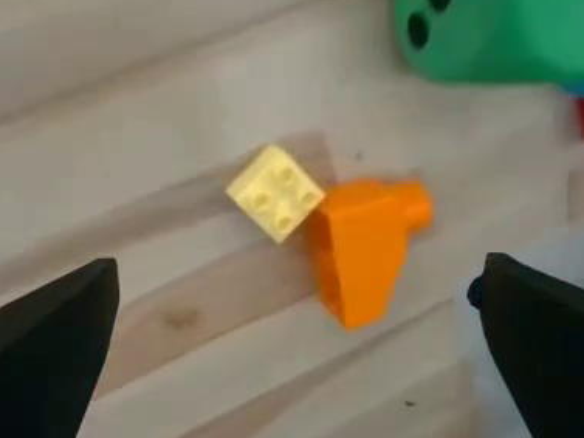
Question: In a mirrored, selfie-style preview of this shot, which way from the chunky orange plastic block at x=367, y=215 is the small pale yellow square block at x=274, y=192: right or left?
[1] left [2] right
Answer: [2] right

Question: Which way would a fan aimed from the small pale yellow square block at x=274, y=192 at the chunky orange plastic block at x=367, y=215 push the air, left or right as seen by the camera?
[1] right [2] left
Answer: [1] right

